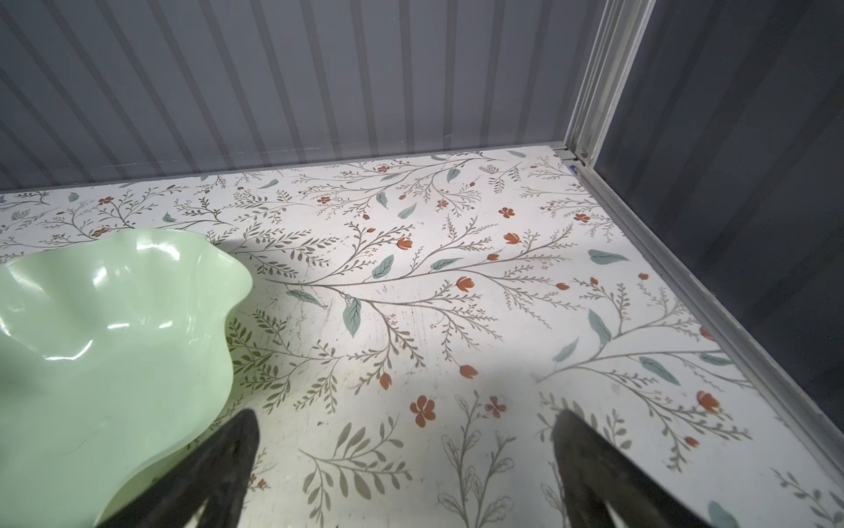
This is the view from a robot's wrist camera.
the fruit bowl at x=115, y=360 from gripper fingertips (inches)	9.9
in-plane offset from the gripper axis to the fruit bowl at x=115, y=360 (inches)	left: 8.5, down: 3.0
